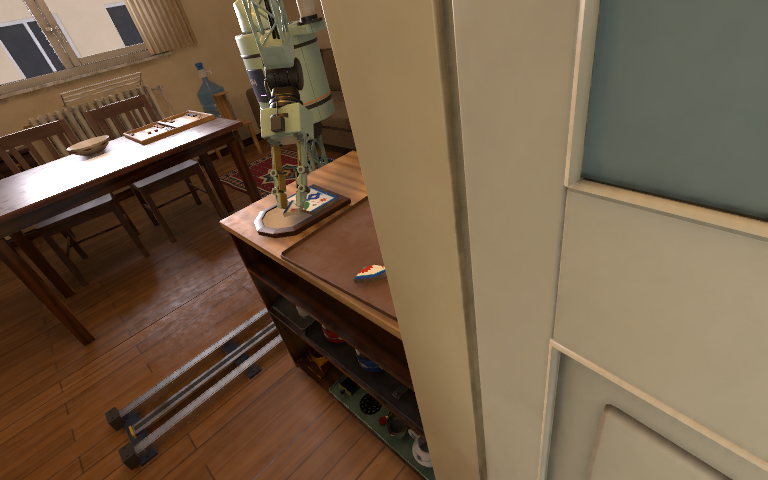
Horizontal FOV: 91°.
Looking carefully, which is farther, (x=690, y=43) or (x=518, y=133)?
(x=518, y=133)

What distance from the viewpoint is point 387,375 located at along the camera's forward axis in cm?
105.8

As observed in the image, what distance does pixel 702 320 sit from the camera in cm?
21.0

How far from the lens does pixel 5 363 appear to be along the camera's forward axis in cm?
197.7

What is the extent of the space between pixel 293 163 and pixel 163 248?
4.606 feet

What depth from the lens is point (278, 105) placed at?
3.208ft

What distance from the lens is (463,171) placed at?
36.1 centimetres

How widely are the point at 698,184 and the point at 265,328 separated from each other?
180.3 cm

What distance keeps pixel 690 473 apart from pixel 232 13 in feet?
15.649

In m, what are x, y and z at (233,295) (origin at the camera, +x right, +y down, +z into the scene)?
(-0.835, 0.308, 2.087)

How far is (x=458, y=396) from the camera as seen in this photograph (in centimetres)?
59.0

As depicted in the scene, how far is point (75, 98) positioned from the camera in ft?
10.064

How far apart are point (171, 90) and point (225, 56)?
2.223ft

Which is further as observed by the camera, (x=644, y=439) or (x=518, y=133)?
(x=644, y=439)

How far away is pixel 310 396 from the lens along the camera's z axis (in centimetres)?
146.3

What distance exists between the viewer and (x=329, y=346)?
46.66 inches

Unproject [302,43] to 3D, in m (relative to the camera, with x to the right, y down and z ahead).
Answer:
(-0.290, -0.699, 1.338)

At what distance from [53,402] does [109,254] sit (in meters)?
1.373

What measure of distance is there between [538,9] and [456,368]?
46.7 cm

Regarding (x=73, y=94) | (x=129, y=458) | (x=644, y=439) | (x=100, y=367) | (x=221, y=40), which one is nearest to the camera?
(x=644, y=439)

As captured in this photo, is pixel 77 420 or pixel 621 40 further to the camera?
pixel 77 420

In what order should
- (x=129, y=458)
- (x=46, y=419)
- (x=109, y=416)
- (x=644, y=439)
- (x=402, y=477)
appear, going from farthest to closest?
(x=46, y=419), (x=109, y=416), (x=129, y=458), (x=402, y=477), (x=644, y=439)

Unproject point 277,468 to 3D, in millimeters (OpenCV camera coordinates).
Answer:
(-356, 764, 1258)
